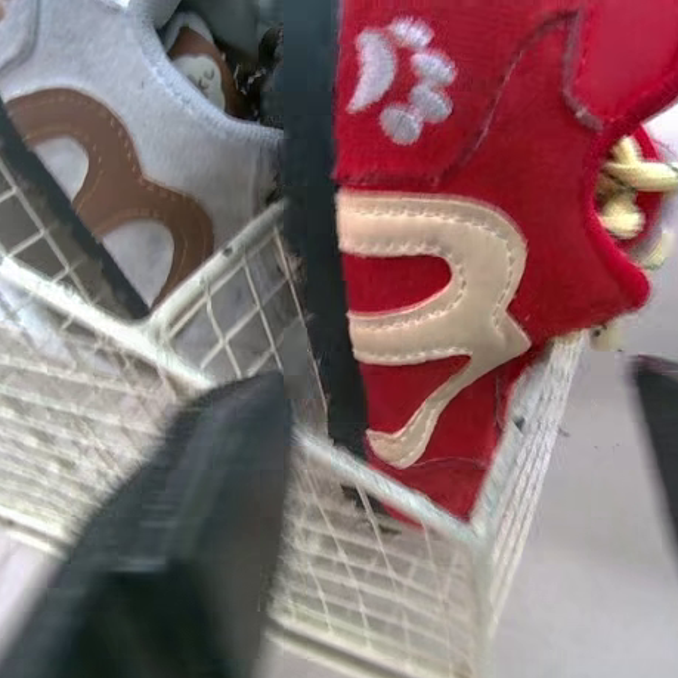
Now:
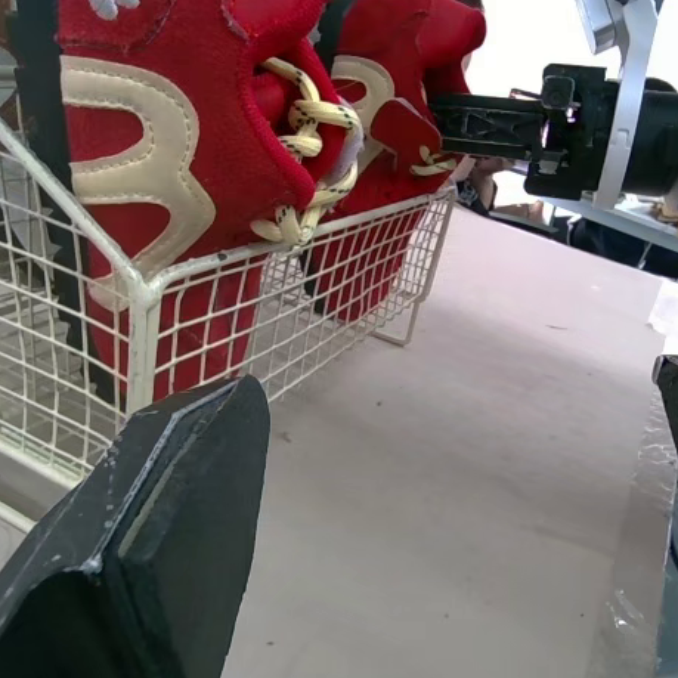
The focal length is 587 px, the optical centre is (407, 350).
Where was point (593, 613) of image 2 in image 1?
out of view
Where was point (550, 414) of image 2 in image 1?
out of view
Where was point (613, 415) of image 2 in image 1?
out of view
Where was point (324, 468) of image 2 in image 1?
[634, 465]
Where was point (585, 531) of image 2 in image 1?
out of view
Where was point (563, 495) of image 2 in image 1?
out of view
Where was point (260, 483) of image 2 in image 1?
on the gripper
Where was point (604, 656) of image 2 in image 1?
out of view
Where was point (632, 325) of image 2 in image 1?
out of view
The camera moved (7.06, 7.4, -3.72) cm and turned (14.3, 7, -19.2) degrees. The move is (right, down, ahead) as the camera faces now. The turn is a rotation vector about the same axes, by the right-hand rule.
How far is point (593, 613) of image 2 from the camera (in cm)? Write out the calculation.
Same point in image 1: out of view, so can't triangulate
Depth ~ 21.8 cm
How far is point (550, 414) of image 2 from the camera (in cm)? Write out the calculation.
Same point in image 1: out of view, so can't triangulate
Depth ~ 35.4 cm
